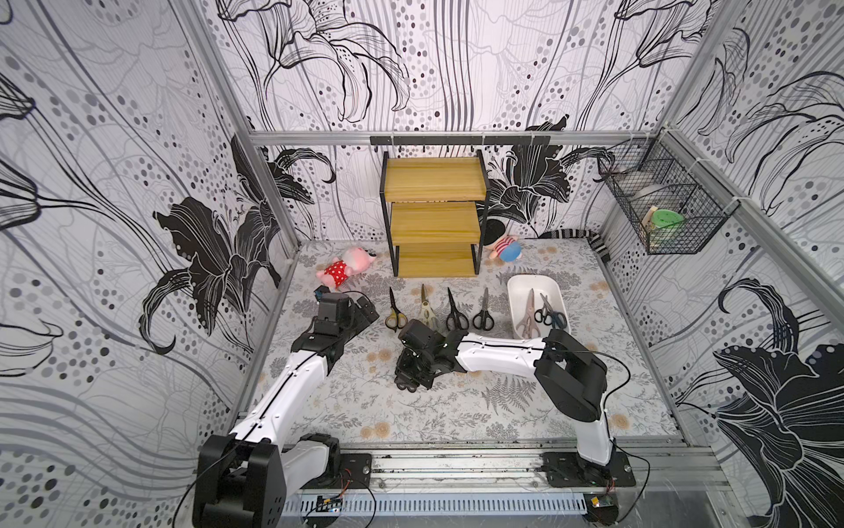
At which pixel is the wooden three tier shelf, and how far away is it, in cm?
(434, 206), 113.4 cm
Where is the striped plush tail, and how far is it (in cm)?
(594, 238), 123.4 cm
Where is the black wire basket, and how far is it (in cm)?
(674, 204), 91.2 cm
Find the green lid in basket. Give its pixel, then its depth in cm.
(661, 218), 81.0 cm
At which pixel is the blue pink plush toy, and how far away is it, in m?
(508, 249), 1.138 m
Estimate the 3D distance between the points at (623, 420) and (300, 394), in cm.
78.7
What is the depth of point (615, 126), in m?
0.939
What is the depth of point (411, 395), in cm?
87.3
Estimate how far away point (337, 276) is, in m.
1.058
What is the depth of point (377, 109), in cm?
89.7
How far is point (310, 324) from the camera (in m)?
0.657
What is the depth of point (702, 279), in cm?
81.2
